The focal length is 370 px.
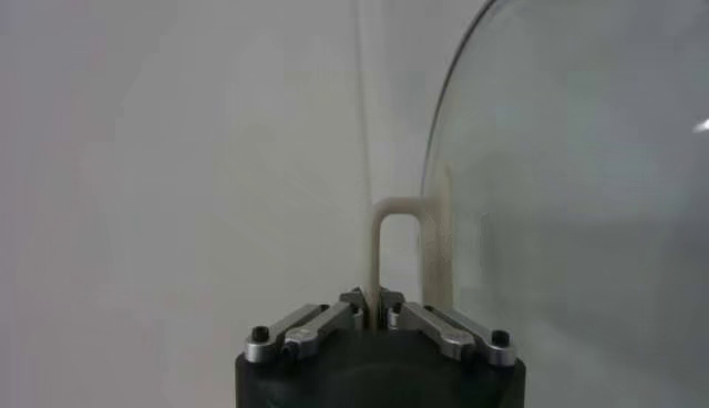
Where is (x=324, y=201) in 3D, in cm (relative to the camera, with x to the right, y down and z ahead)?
(-4.9, -0.7, 55.5)

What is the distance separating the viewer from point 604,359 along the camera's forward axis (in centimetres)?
17.2

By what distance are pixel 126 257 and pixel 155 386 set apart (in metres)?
0.186

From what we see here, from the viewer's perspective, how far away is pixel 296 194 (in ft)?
1.800

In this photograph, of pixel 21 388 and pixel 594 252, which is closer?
pixel 594 252

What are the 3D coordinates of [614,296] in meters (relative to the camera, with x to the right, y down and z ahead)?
(0.117, 0.041, 0.164)

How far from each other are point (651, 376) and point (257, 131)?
50.6cm

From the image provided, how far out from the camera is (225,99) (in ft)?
1.743

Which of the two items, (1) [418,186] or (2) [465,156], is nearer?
(2) [465,156]

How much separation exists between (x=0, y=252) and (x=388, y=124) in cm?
54.0

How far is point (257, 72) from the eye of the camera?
0.539 meters

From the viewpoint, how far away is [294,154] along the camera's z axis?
0.548 metres

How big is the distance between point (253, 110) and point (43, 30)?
293mm

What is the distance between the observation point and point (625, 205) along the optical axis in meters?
0.156

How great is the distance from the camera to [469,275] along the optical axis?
292 mm

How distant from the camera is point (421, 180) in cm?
36.8

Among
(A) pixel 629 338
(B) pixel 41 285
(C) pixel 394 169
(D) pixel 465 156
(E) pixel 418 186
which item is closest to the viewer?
(A) pixel 629 338
